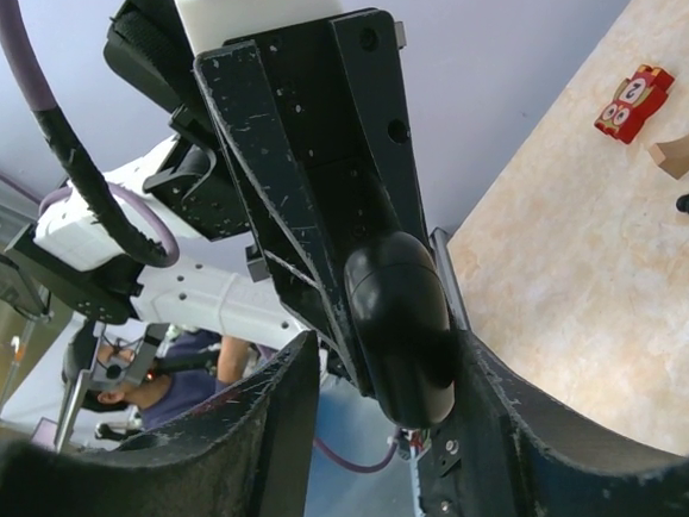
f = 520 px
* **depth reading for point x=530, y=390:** 9.5cm
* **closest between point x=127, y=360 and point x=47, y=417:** Point x=127, y=360
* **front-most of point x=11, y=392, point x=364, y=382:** Point x=364, y=382
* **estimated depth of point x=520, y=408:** 8.5cm
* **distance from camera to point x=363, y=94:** 17.9cm
